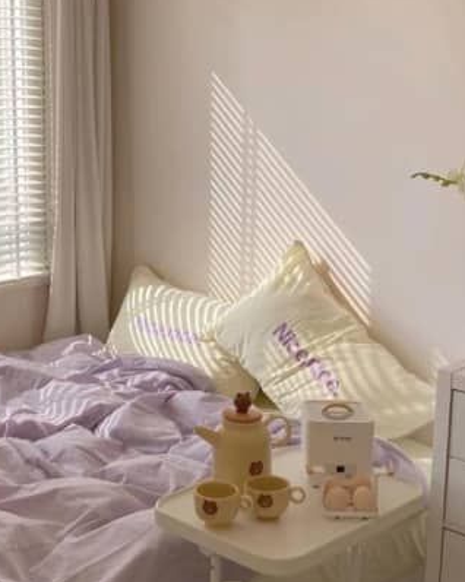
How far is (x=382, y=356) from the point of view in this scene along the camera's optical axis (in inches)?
123

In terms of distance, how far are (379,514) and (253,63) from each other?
1.78 m

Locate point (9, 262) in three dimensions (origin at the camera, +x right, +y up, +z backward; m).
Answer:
(-0.80, 0.10, -3.78)

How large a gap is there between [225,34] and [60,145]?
27.6 inches

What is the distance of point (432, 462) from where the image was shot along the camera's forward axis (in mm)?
2749

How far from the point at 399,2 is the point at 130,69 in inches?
44.7

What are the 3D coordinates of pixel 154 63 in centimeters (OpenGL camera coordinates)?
(-28, 80, -375)

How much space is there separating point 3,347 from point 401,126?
1619 millimetres

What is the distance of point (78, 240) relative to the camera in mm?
3840

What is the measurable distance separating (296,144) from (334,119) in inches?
6.5

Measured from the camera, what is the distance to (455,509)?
105 inches

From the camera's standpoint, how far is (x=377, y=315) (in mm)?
3260

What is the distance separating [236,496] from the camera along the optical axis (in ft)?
6.60

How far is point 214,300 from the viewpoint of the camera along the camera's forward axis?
3.56 metres

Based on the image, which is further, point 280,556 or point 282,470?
point 282,470

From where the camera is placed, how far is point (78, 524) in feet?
7.80

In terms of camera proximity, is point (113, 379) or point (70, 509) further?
point (113, 379)

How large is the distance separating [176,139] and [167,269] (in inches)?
18.5

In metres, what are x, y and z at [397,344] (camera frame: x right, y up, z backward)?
(0.49, -0.16, -3.23)

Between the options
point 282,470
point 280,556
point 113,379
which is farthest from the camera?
point 113,379

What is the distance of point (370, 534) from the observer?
209 cm

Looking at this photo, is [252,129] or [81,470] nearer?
[81,470]

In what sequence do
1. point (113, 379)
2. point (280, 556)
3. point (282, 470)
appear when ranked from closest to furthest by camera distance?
point (280, 556) < point (282, 470) < point (113, 379)
